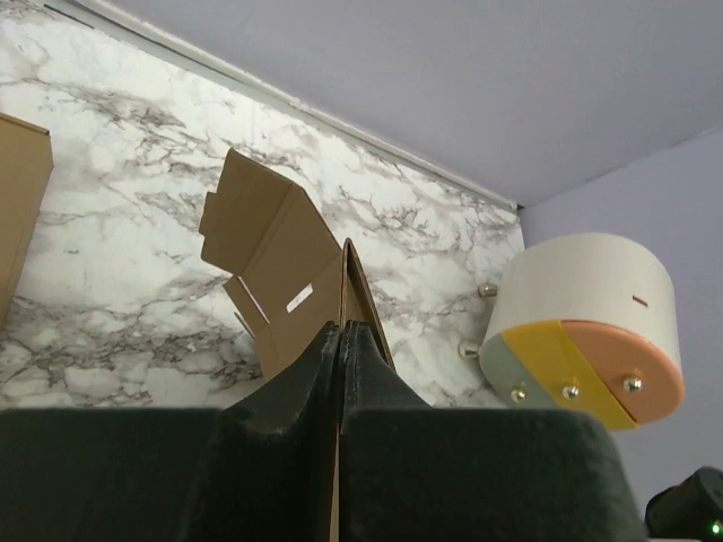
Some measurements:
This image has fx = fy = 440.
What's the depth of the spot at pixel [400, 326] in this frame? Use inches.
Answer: ~23.4 inches
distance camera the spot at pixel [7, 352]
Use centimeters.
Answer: ~32.2 centimeters
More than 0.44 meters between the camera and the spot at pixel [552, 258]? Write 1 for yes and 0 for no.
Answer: 1
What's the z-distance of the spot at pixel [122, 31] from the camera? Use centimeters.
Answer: ~44.9 centimeters
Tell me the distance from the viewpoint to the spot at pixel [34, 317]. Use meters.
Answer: ~0.338 meters
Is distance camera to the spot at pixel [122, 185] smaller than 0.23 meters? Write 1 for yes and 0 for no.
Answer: 0
